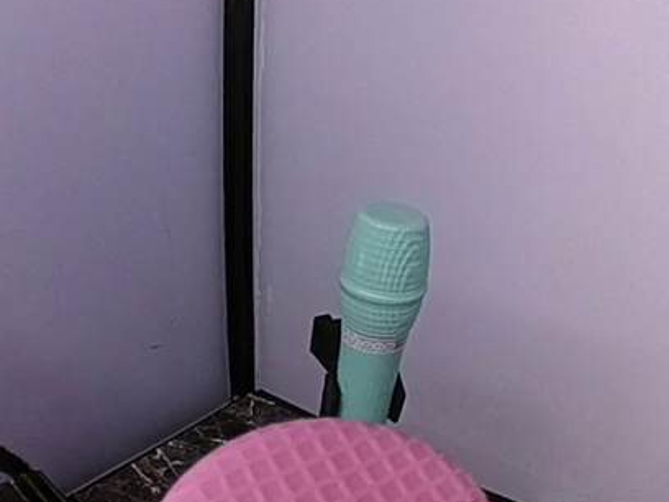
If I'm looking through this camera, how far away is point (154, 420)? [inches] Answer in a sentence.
Looking through the camera, point (154, 420) is about 29.1 inches away.
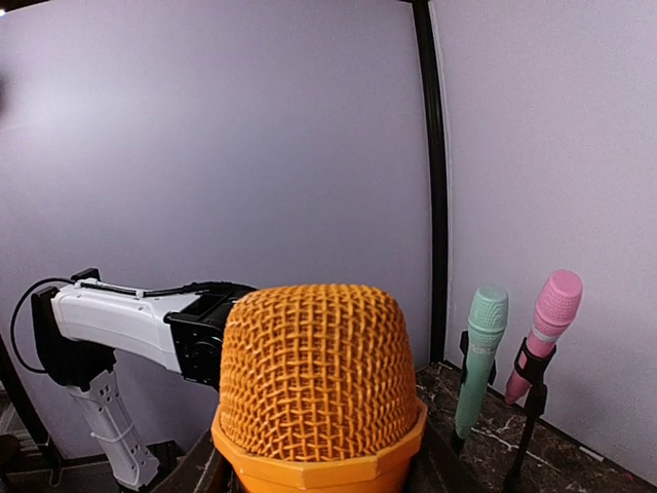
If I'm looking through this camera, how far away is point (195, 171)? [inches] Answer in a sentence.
Looking through the camera, point (195, 171) is about 23.3 inches away.
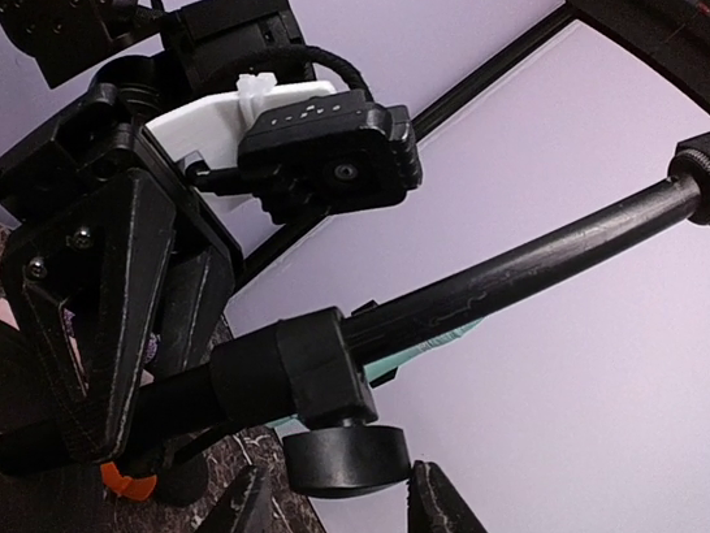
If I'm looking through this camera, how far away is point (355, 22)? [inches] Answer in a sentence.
Looking through the camera, point (355, 22) is about 22.5 inches away.
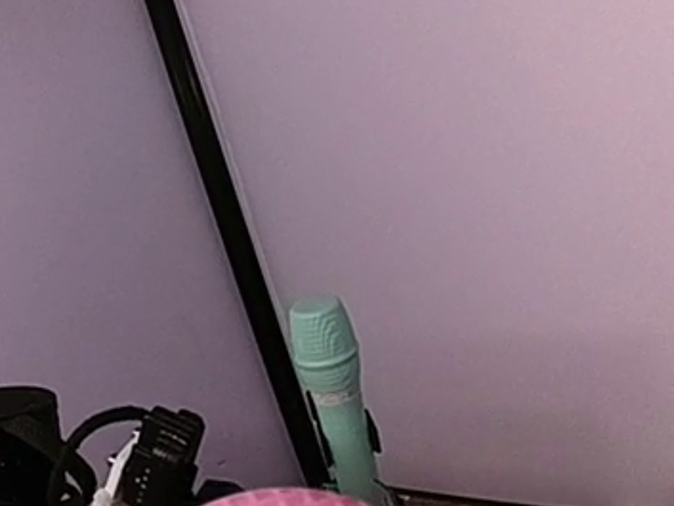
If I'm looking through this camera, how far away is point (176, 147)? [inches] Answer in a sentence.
Looking through the camera, point (176, 147) is about 35.0 inches away.
